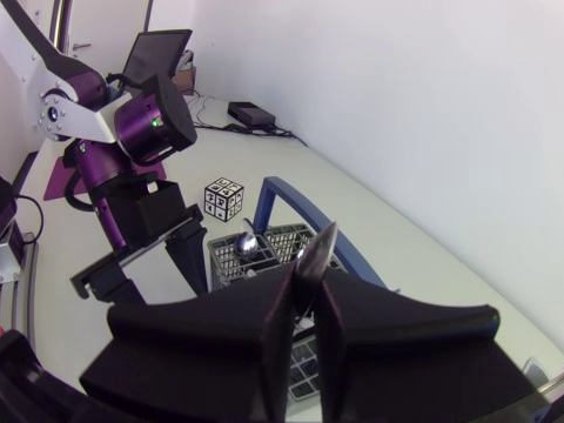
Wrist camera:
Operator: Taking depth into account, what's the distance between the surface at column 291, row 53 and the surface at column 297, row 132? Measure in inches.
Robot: 13.4 inches
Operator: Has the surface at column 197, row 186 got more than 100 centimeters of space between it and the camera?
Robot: no
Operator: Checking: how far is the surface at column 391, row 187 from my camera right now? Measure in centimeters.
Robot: 73.3 centimeters
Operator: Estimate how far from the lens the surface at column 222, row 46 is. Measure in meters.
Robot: 1.473 meters
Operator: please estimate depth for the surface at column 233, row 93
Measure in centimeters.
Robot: 143.9 centimeters
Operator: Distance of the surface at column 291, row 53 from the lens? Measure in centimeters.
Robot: 96.3 centimeters
